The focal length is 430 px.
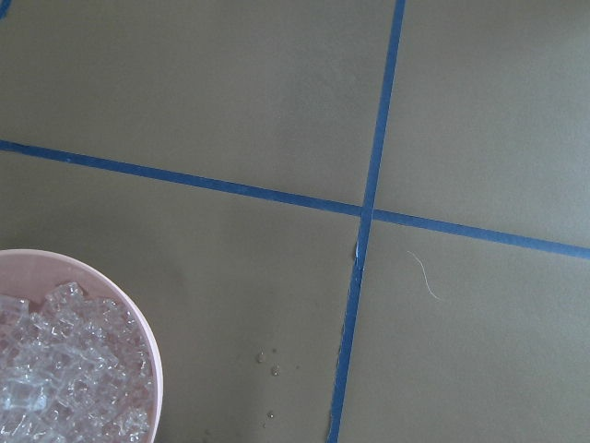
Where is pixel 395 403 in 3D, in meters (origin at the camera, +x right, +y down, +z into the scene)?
(0.087, 0.161, 0.373)

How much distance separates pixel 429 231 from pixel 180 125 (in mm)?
261

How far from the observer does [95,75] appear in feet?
1.395

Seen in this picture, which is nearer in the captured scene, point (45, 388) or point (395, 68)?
point (45, 388)

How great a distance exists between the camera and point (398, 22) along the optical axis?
17.58 inches

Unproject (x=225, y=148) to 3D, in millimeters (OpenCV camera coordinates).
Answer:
(-69, -70, 414)

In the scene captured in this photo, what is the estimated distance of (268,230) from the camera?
1.312 feet

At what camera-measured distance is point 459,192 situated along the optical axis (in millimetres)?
413

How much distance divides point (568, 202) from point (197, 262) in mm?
361

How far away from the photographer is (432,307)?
0.390 metres

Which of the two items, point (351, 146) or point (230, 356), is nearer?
point (230, 356)

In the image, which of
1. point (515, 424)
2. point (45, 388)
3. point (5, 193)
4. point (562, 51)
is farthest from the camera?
point (562, 51)

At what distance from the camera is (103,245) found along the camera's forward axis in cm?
39.3

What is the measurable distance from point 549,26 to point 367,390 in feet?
1.375

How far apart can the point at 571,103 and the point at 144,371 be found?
0.478 metres

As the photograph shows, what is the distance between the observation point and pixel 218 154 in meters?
0.413

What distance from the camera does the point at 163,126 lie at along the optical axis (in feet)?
1.367

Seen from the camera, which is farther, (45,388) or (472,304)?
(472,304)

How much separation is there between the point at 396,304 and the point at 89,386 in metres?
0.263

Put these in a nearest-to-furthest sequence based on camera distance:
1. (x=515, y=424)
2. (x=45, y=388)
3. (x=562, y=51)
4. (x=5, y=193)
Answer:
(x=45, y=388), (x=515, y=424), (x=5, y=193), (x=562, y=51)

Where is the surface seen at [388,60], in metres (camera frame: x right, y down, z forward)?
(0.095, -0.164, 0.438)

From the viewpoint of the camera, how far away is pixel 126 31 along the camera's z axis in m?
0.436

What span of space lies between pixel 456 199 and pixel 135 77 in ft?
1.111
